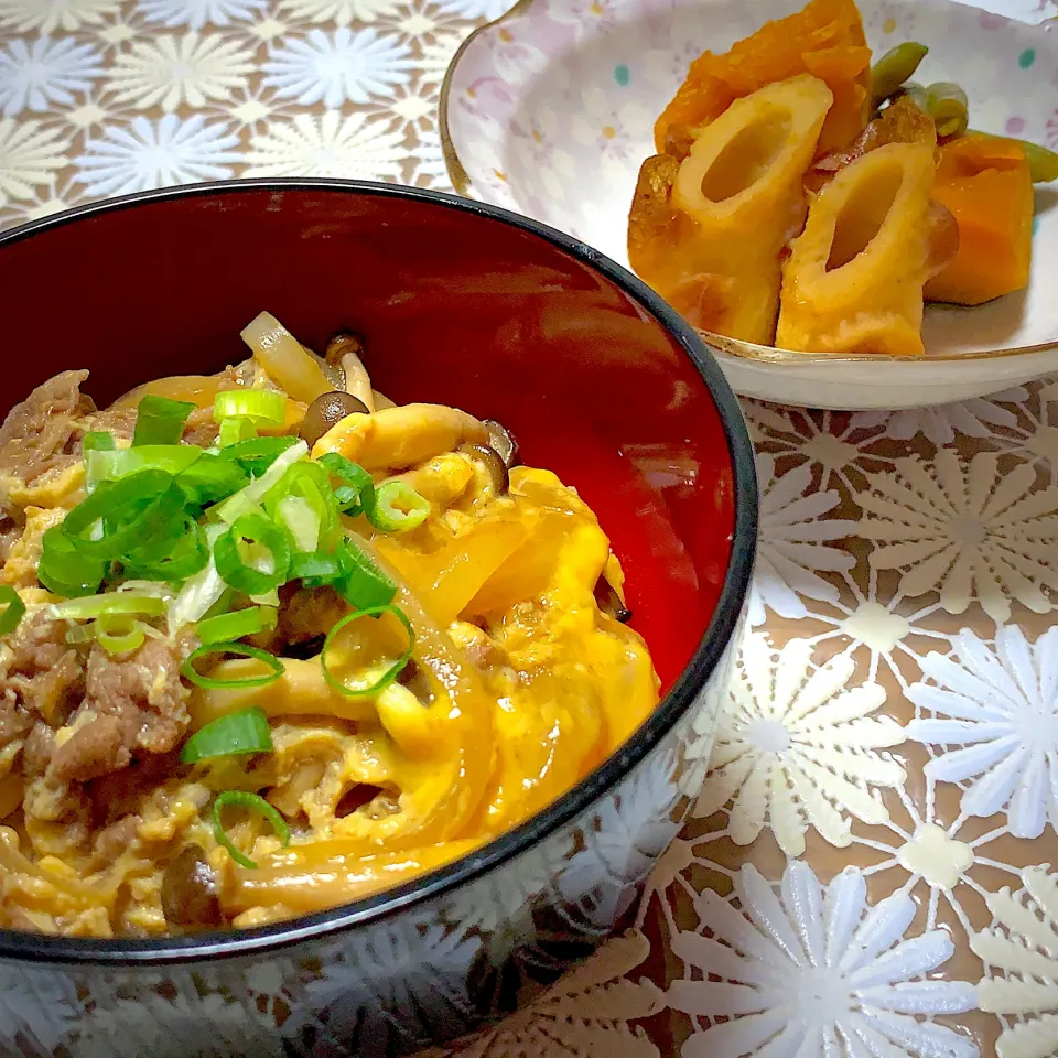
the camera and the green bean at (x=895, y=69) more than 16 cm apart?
Yes

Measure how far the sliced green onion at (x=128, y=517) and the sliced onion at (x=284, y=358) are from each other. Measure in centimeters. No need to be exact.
approx 6 cm

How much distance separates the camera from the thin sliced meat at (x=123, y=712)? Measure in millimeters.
About 227 mm from the camera.

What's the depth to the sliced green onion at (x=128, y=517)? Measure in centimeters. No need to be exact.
It's 24 cm away.

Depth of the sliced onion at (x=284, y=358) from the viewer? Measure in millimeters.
Roughly 284 mm from the viewpoint.

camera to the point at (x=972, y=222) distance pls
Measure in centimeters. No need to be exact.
About 34 cm from the camera.

